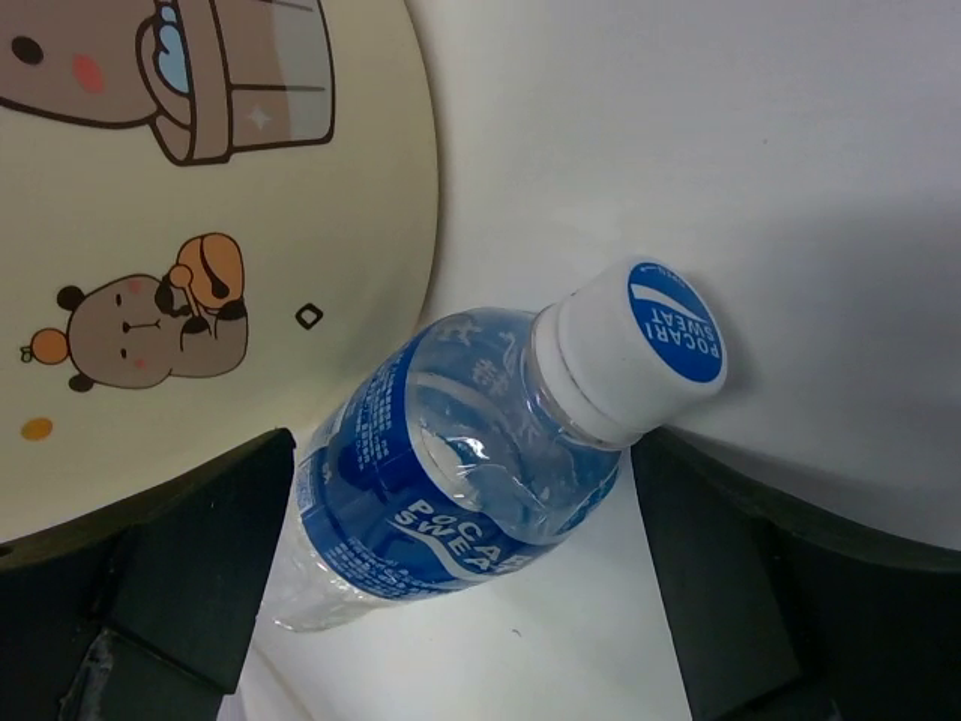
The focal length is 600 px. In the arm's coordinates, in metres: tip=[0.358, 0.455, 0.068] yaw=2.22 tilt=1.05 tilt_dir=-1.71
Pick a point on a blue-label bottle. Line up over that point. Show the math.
Blue-label bottle: at (452, 467)
Spot straight below the gripper: (462, 441)
Gap right in the image ~ 0.022 m
Gap up in the image ~ 0.004 m
Image right, in the arm's axes = (cos(yaw), sin(yaw)) = (cos(2.22), sin(2.22)) = (-0.605, 0.797)
Image up, in the arm's axes = (-sin(yaw), cos(yaw)) = (-0.797, -0.605)
Move = gap right * image right + gap up * image up = 0.022 * (-0.605, 0.797) + 0.004 * (-0.797, -0.605) = (-0.016, 0.015) m
Goal = tip + move = (0.358, 0.455) + (-0.016, 0.015) = (0.342, 0.470) m
Length of the move = sqrt((-0.016)**2 + 0.015**2) = 0.022 m
Lined up before the move (within 0.02 m)? 0.022 >= 0.02, so no
